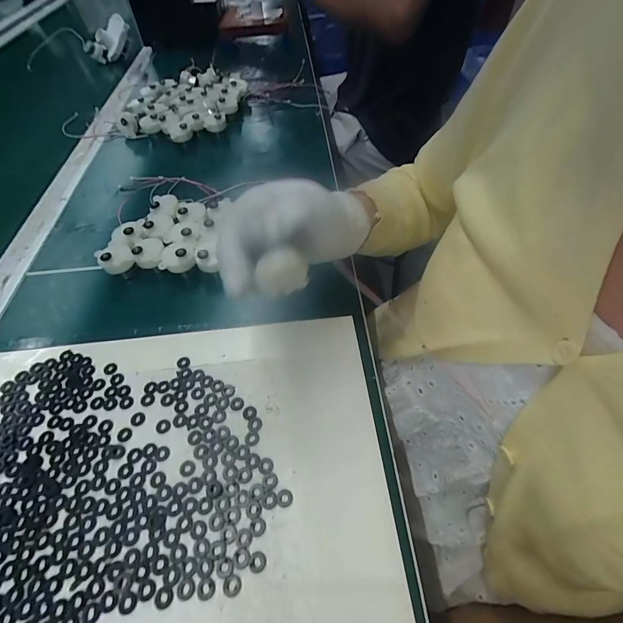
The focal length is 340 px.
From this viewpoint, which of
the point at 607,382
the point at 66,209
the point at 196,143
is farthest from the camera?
the point at 196,143

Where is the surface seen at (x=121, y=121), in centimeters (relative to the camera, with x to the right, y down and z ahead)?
(-28.3, -28.3, 50.4)

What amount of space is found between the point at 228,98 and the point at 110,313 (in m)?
0.41

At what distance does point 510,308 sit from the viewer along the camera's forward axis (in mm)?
199

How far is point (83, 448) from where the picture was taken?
0.25 meters

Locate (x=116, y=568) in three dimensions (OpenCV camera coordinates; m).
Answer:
(-0.119, 0.157, 0.206)

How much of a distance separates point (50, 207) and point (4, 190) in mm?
712

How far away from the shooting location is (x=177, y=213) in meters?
0.37

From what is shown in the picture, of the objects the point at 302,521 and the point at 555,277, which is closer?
the point at 555,277

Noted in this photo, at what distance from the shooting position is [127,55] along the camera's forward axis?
0.73m

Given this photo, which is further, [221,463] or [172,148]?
[172,148]

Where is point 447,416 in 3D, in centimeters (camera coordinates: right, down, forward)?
(10.8, 8.4, 26.9)

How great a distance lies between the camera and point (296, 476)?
23.2 cm

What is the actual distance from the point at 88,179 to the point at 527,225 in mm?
531

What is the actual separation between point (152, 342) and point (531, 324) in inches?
11.47

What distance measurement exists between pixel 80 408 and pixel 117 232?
0.604 feet

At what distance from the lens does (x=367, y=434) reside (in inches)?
9.71

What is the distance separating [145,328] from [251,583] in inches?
8.72

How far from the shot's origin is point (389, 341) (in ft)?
1.11

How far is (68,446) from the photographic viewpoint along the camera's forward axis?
251 mm

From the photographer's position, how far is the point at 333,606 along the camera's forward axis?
191mm

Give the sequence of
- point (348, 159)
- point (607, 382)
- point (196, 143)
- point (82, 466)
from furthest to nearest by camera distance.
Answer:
point (348, 159) > point (196, 143) > point (82, 466) > point (607, 382)

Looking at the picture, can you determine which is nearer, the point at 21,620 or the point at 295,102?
the point at 21,620
